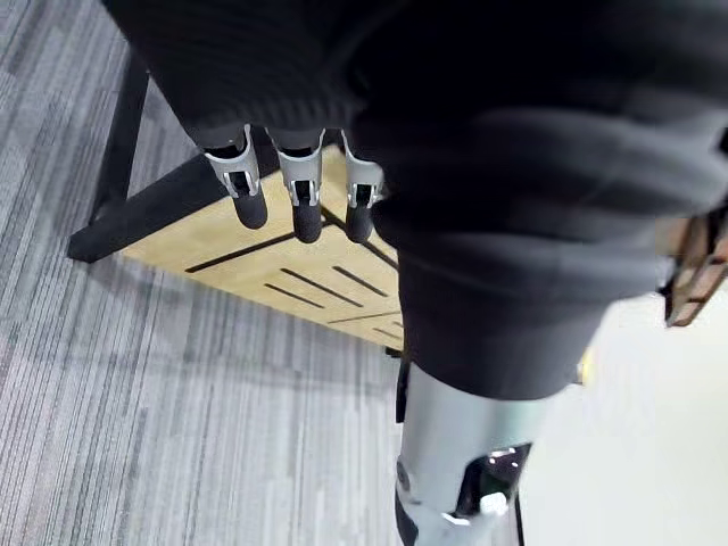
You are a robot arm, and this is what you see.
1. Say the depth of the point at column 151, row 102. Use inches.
Depth: 28.3in.
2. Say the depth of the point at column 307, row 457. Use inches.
Depth: 38.2in.
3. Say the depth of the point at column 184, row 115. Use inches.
Depth: 3.5in.
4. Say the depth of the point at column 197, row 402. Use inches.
Depth: 28.9in.
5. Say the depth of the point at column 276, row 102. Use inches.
Depth: 2.9in.
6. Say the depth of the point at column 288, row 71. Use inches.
Depth: 2.5in.
